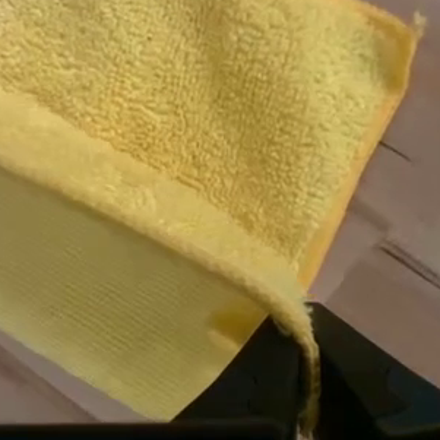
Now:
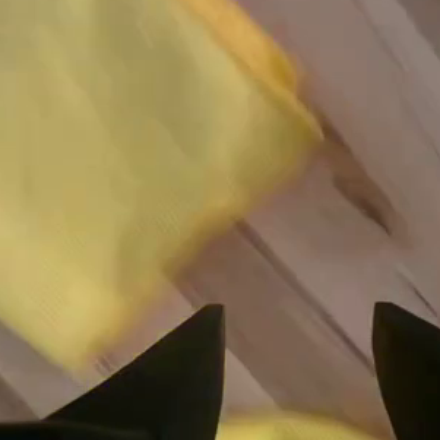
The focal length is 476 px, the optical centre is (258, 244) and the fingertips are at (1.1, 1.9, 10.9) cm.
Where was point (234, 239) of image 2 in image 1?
[374, 260]
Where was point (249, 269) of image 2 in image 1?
[403, 294]
